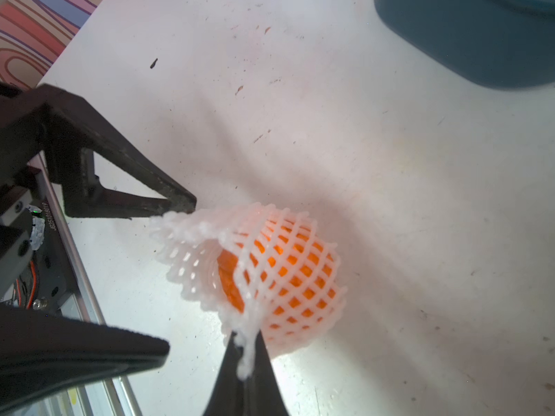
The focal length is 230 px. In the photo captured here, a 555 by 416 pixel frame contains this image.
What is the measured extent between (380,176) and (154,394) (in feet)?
0.76

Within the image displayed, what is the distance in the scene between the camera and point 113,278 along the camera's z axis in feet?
0.68

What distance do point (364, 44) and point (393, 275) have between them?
6.65 inches

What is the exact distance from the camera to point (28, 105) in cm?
8.6

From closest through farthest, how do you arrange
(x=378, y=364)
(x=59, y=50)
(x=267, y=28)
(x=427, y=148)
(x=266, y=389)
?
(x=266, y=389) < (x=378, y=364) < (x=427, y=148) < (x=267, y=28) < (x=59, y=50)

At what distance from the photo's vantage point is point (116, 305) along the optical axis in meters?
0.20

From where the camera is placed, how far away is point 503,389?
0.14 meters

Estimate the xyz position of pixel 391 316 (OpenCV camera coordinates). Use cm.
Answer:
(6.8, 6.2, 15.3)

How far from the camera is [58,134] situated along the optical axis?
101 millimetres

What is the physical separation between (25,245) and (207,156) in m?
0.14

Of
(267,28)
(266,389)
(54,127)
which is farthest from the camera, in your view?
(267,28)

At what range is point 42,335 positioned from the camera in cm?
5.5

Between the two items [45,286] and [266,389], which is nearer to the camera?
[266,389]

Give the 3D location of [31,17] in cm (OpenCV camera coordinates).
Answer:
(-39.8, -28.9, 32.7)

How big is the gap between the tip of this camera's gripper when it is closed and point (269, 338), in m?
0.008

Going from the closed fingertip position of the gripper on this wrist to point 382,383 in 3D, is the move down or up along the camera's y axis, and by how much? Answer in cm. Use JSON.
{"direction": "down", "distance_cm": 4.6}

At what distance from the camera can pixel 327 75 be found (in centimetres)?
20.1

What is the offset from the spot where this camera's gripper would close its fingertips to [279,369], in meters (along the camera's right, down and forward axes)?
(0.012, 0.052, 0.065)

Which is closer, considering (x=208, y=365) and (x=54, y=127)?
(x=54, y=127)

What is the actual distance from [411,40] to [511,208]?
0.12 metres

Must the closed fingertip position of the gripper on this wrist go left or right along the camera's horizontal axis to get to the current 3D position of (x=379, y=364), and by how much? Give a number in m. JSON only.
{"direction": "right", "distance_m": 0.072}

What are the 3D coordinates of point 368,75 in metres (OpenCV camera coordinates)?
(0.069, -0.096, 0.192)

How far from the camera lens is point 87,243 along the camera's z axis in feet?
0.74

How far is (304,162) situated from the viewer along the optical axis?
18.8 centimetres

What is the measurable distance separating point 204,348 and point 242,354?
0.12 m

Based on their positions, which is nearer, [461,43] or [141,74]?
[461,43]

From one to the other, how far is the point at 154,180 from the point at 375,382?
16.9 cm
